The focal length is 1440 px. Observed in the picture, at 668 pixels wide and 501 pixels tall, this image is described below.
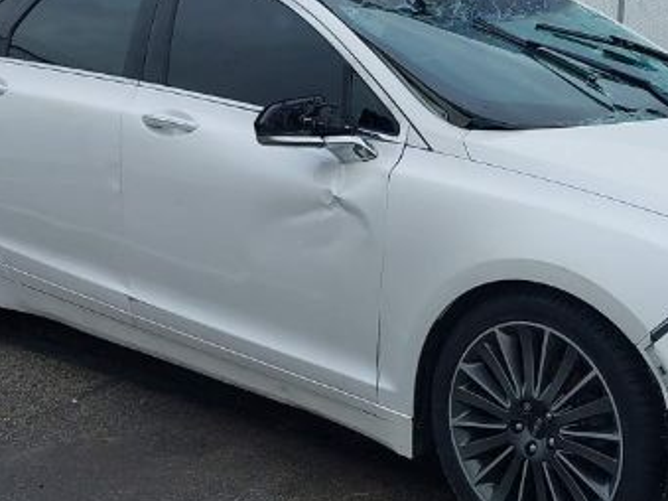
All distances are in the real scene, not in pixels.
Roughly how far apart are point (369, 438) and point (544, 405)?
3.32ft

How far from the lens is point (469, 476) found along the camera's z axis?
3942 millimetres

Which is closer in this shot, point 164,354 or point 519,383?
point 519,383

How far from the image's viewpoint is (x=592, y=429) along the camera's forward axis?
12.0 feet

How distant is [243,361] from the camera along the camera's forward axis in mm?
4500

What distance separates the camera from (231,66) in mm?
4681

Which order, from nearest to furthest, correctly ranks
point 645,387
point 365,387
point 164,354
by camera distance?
1. point 645,387
2. point 365,387
3. point 164,354

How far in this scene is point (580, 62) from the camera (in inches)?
185

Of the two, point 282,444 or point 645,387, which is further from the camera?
point 282,444

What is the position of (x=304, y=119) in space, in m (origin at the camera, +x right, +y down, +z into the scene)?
(-0.08, -0.38, 4.16)

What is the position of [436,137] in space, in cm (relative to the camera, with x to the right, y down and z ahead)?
(29, -32, 404)

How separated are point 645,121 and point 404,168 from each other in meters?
0.82

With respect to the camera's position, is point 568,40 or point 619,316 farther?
point 568,40

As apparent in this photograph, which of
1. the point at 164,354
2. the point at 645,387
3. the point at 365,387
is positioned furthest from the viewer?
the point at 164,354

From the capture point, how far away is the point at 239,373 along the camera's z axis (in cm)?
456

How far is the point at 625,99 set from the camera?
452cm

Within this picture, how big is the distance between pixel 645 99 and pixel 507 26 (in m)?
0.53

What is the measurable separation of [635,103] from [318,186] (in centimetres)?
108

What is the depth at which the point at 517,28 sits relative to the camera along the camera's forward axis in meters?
4.78

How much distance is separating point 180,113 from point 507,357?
4.97ft

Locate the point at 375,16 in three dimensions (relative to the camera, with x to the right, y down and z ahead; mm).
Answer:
(131, -731, 4513)

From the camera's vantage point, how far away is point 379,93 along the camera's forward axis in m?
4.21

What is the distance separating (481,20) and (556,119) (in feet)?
2.22
